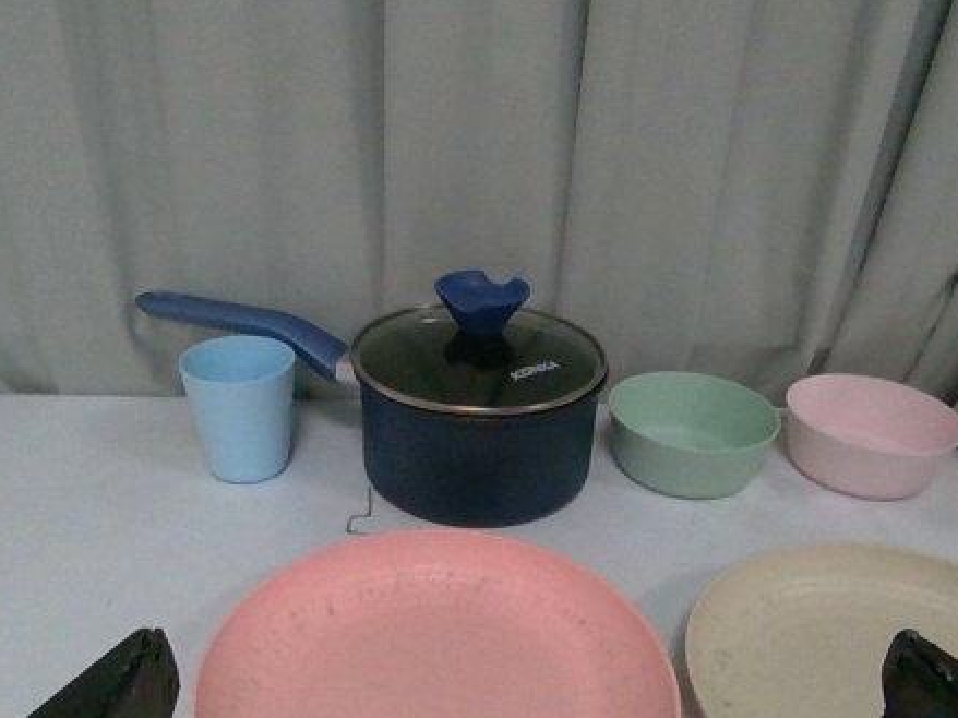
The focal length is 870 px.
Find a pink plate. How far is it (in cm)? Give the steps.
Position in the image: (439, 708)
Edges: (195, 716), (679, 716)
Size in the image = 679 − 195 = 484 px
True size ≈ 22.2 cm
Depth = focal length × true size ÷ size in the image = 870 × 22.2 ÷ 484 = 39.9 cm
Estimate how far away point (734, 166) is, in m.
0.594
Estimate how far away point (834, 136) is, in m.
0.580
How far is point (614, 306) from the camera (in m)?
0.647
